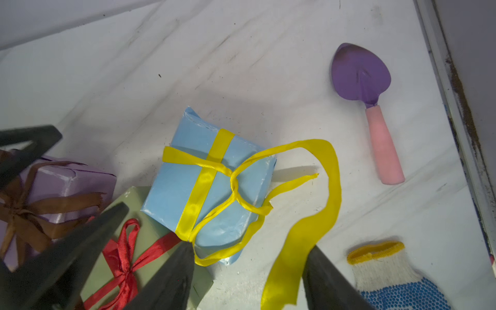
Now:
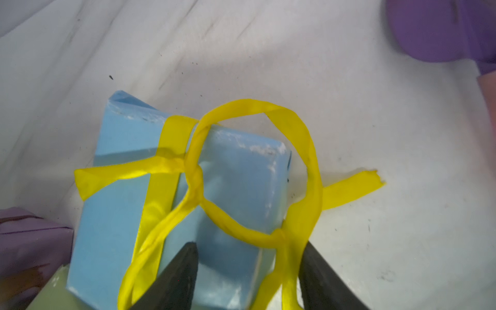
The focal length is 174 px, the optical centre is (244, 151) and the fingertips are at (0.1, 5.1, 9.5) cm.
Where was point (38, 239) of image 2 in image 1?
[100, 176]
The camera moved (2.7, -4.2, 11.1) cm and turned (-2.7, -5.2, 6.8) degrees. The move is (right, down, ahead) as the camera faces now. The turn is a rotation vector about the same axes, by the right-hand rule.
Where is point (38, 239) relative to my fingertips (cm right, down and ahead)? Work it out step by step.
Match in image 1: (100, 176)
Lens distortion: small
Without the rotation = (100, 176) rotated by (2.7, 5.2, -6.8) degrees = (129, 181)
Parallax in x = 129 - 38 = 91 px
Pixels from centre = 129 - 244 = -115 px
Depth = (focal length × move right - pixels from centre × move ahead) / parallax = (174 × 2.7 - (-115) × 11.1) / 91 = (469.8 - (-1276.5)) / 91 = 1746.3 / 91 = 19.2 cm
Right of the camera ≈ -22.9 cm
Down from the camera ≈ 9.1 cm
Offset = (right, down, depth) - fingertips = (-22.9, 9.1, 19.2) - (0.1, 5.1, 9.5) = (-23.0, 4.0, 9.7) cm
Between the fingers? no
